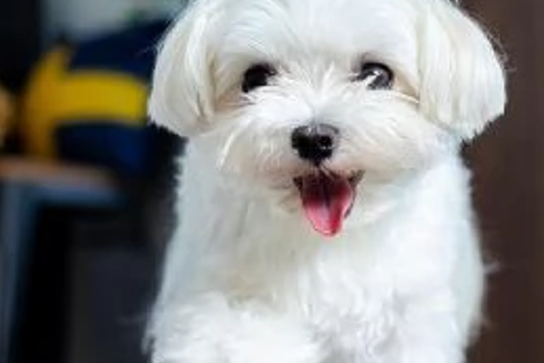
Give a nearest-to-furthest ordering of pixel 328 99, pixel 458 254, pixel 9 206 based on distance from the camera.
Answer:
pixel 328 99, pixel 458 254, pixel 9 206

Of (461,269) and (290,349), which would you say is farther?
(461,269)

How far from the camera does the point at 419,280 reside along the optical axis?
1.69m

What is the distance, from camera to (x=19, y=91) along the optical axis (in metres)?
4.14

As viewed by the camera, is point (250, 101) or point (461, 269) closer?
point (250, 101)

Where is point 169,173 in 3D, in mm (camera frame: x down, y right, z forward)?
(-20, -240, 3815)

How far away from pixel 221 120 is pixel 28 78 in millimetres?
2576

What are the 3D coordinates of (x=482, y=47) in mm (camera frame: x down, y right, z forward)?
(-136, 213, 1656)

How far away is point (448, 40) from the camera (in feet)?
5.39

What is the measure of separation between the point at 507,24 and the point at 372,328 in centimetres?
147

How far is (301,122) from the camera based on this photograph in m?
1.55

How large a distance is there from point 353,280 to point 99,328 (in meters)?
1.77

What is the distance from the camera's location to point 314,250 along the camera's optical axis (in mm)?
1665

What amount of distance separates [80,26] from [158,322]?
8.77ft

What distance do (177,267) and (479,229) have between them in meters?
1.35

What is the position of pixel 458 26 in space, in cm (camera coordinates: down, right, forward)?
(-16, 19, 166)

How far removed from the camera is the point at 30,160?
3813mm

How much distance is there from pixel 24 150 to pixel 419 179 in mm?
2378

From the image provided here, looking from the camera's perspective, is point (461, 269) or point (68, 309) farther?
point (68, 309)

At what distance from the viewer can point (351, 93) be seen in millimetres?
1601

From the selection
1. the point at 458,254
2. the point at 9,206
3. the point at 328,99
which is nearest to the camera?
the point at 328,99

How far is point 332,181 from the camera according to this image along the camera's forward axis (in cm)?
158

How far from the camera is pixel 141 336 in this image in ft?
10.8
